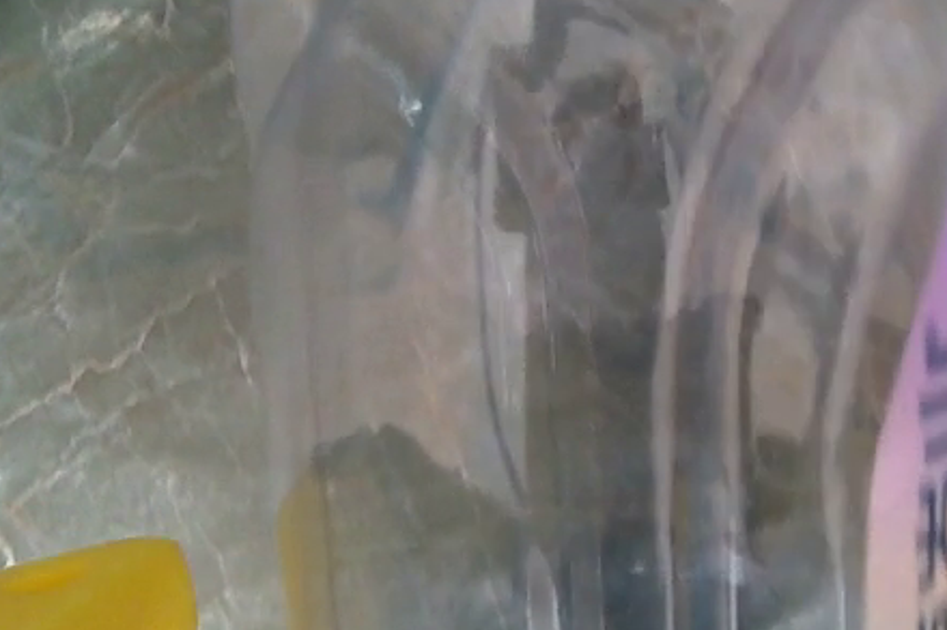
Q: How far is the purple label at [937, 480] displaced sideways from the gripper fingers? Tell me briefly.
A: Estimate: 3.8 cm right.
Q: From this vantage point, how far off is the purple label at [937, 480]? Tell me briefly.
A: The purple label at [937, 480] sits about 9.7 cm away.
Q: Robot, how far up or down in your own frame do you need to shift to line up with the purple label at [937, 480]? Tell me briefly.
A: Roughly 0.7 cm up.
